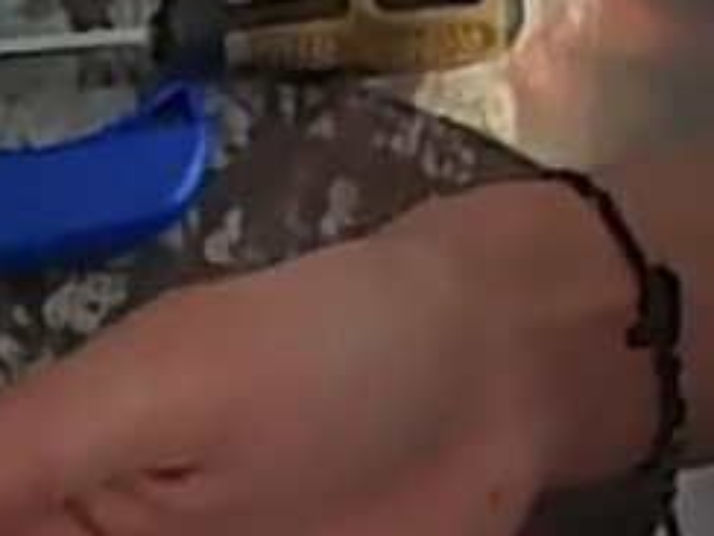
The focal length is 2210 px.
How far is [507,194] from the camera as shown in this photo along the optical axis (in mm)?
394

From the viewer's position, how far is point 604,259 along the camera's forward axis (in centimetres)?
39.6

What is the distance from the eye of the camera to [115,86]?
2.152 ft

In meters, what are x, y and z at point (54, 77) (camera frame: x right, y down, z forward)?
(-0.089, -0.056, 0.648)

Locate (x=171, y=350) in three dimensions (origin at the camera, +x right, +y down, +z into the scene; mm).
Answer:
(-26, 12, 310)

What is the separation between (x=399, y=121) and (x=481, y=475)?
0.305m

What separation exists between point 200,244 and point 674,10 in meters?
0.161

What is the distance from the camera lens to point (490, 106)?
26.08 inches

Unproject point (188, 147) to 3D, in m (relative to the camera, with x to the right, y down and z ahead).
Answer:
(-0.048, -0.035, 0.636)

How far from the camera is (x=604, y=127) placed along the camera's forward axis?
66.3cm

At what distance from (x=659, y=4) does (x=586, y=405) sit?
319 millimetres

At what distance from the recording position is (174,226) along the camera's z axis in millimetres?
633

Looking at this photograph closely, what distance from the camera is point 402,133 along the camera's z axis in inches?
25.84

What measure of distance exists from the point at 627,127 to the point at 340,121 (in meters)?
0.084

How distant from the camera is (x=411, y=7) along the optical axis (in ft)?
2.095

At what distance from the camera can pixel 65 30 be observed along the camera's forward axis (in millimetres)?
657
